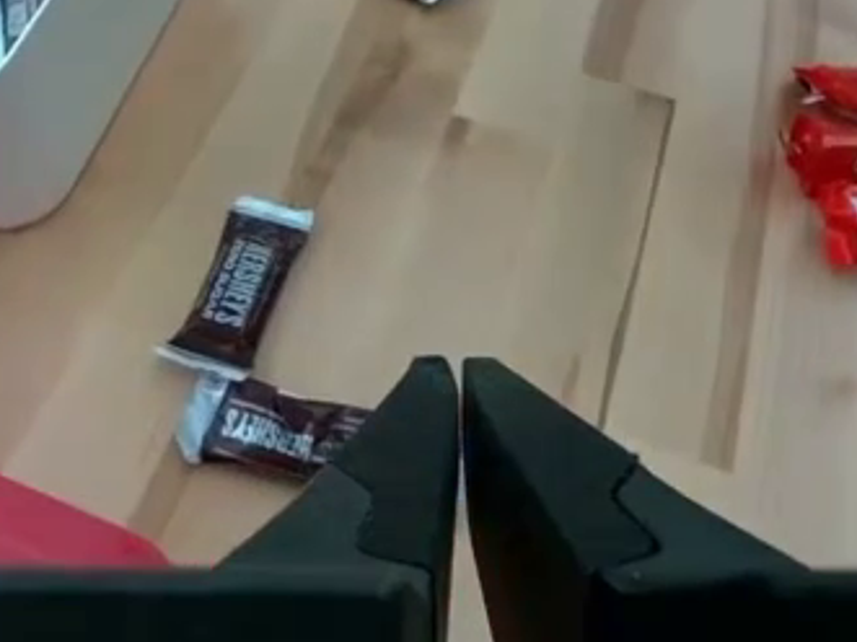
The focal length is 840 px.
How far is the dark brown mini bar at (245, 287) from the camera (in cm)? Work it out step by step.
Real size ≈ 2.5 cm
Opposite edges: (208, 271), (275, 300)
Size in pixels = √((275 − 208)² + (300 − 271)²) = 73 px
Depth = focal length × real size ÷ size in pixels = 840 × 2.5 ÷ 73 = 28.8 cm
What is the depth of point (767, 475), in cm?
27.3
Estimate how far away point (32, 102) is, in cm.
26.4
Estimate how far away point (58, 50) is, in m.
0.27
